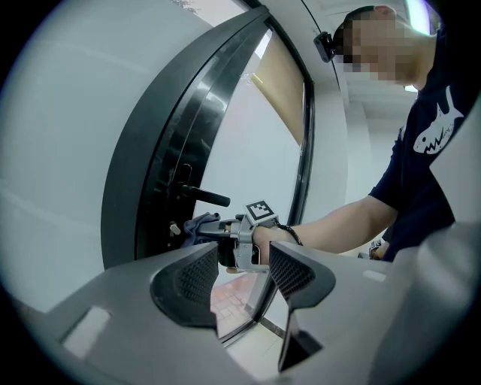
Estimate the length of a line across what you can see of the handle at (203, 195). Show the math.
Actual size ≈ 11.9 cm
Endpoints: (179, 188), (229, 204)
Apparent size = √((229 − 179)² + (204 − 188)²) = 52 px
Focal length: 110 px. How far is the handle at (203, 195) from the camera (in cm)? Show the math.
Depth = focal length × actual size ÷ apparent size = 110 × 11.9 ÷ 52 = 25.2 cm
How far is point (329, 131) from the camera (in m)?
0.78
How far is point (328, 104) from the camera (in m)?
0.79
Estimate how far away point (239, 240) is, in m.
0.21
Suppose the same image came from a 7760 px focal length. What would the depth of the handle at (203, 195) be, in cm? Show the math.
Depth = focal length × actual size ÷ apparent size = 7760 × 11.9 ÷ 52 = 1775.8 cm
